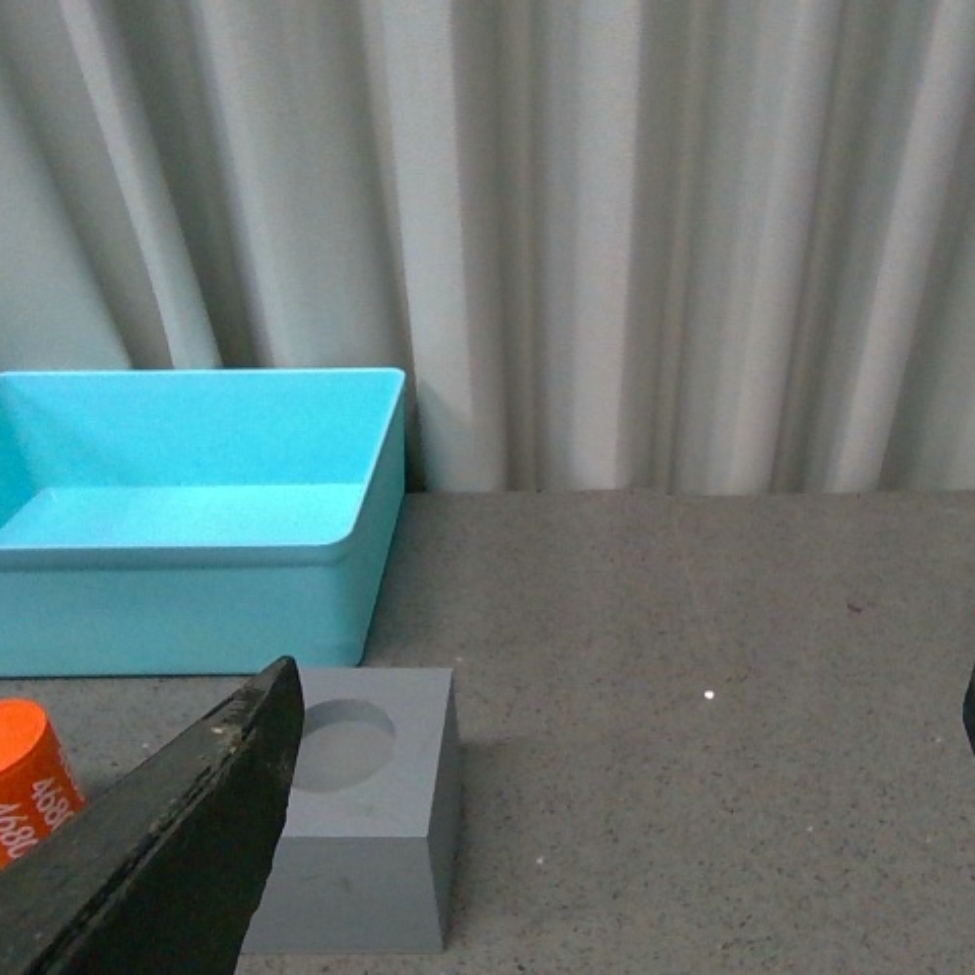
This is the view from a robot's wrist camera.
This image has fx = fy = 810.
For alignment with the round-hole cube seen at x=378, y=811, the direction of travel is left.
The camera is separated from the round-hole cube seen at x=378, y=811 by three hundred five millimetres.
